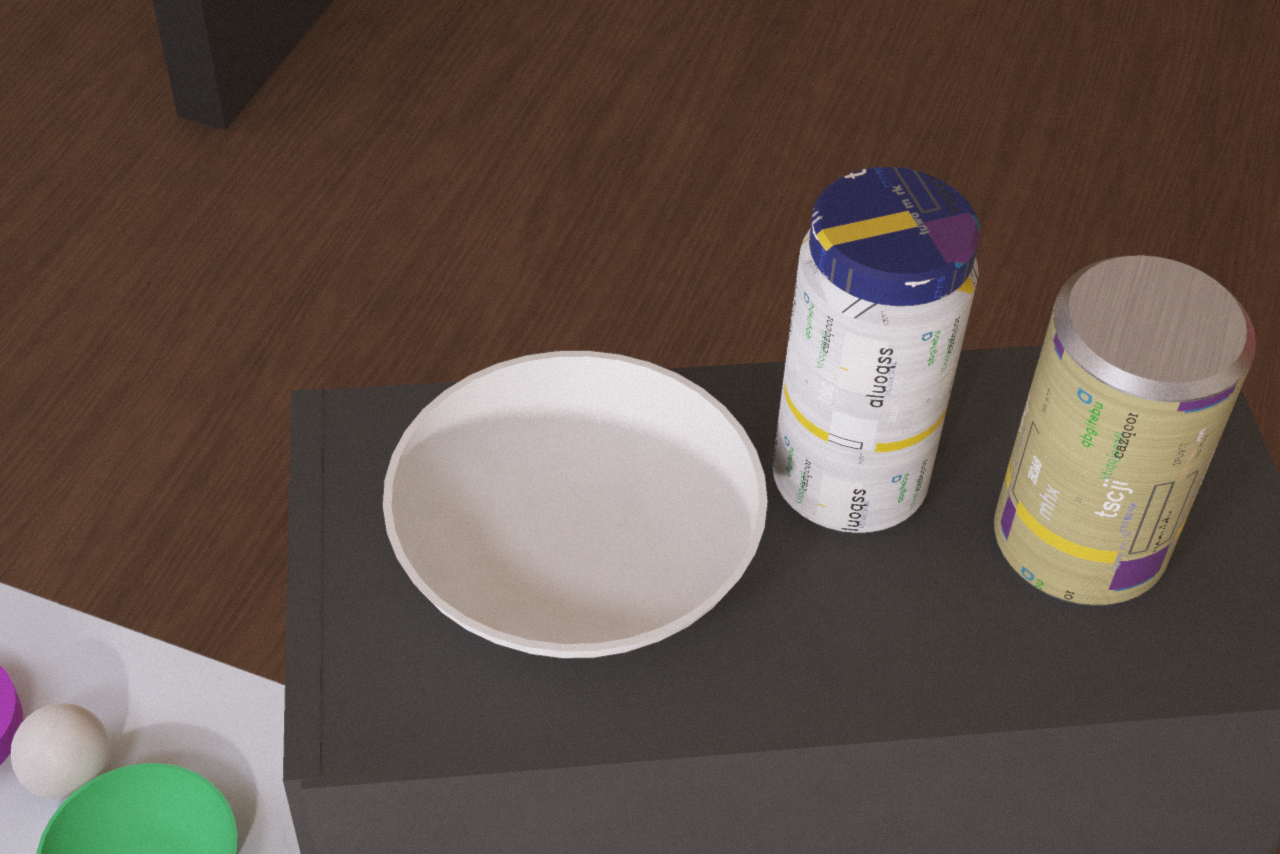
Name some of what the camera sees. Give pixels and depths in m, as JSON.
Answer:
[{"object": "jar", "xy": [874, 346], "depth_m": 0.604}, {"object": "can", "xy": [1120, 426], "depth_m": 0.591}]

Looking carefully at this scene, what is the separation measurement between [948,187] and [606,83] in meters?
2.297

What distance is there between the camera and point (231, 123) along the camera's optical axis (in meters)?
2.769

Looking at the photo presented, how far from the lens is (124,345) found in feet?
8.081

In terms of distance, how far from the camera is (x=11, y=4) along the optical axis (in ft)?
9.666

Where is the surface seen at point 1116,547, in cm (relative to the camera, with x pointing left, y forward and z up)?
(-16.7, 63.7, -4.2)

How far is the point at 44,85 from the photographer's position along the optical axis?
281.5 cm

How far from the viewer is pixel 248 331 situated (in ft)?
8.157

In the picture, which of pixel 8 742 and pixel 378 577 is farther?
pixel 8 742

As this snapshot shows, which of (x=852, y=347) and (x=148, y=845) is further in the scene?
(x=148, y=845)

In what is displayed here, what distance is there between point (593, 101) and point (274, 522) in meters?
0.921

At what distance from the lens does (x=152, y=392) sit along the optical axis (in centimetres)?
240.9

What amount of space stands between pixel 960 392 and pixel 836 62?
225.1 cm

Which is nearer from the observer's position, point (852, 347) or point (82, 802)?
point (852, 347)

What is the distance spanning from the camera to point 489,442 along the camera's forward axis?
27.29 inches

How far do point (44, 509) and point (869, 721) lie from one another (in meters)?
1.840

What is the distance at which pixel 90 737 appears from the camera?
1.253m

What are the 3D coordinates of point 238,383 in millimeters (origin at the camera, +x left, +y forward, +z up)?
(537, 2424, 58)
